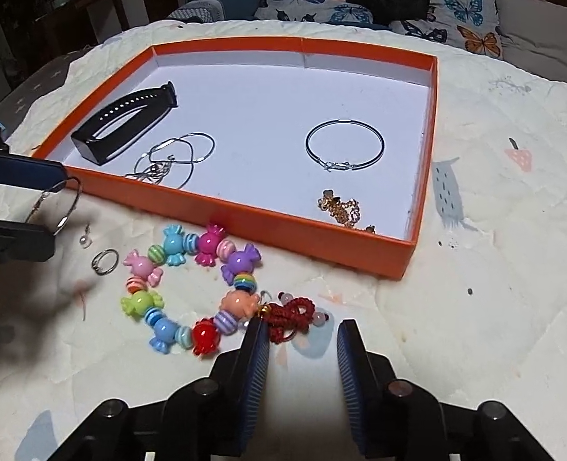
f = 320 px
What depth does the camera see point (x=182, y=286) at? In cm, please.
Approximately 14.3 cm.

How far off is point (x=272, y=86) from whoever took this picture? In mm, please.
Maybe 238 mm.

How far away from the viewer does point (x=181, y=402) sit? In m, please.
I'd say 0.067 m.

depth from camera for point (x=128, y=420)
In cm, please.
The camera is 6.2 cm from point (x=128, y=420).

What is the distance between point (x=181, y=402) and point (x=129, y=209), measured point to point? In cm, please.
That's roughly 14.5 cm.

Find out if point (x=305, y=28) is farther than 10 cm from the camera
Yes.

